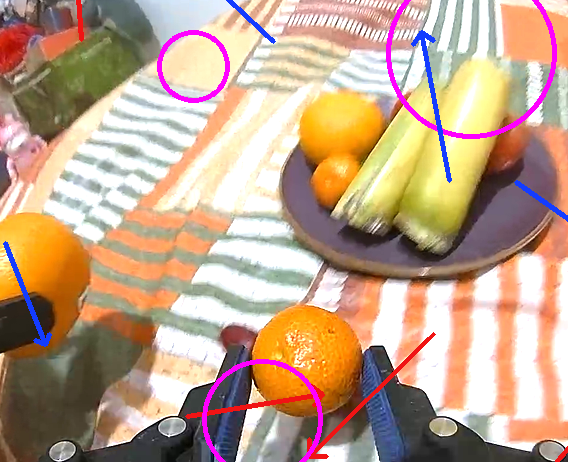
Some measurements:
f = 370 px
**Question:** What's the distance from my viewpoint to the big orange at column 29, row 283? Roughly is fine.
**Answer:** 118mm.

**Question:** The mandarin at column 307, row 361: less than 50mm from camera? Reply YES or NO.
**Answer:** NO.

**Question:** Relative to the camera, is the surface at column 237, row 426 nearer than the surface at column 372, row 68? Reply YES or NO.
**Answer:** YES.

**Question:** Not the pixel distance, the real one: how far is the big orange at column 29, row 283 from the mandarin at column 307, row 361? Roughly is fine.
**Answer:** 109mm.

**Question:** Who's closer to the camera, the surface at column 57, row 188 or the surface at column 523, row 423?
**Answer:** The surface at column 523, row 423.

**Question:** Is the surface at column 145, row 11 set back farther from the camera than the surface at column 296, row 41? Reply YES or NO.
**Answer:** YES.

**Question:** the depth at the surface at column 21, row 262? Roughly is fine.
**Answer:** 118mm.

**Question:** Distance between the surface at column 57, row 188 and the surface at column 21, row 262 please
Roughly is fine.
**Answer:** 263mm.

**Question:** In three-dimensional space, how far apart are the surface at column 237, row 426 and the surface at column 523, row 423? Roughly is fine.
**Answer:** 119mm.

